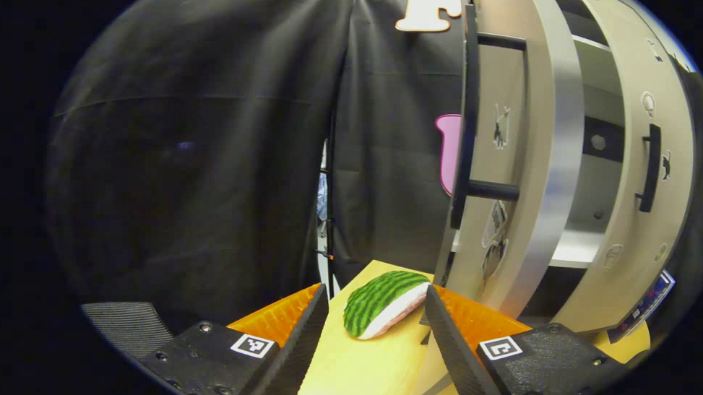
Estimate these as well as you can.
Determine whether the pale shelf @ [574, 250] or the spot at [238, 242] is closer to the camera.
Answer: The pale shelf @ [574, 250]
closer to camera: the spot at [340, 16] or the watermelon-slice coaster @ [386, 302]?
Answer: The watermelon-slice coaster @ [386, 302]
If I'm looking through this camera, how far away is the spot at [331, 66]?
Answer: About 55.3 cm
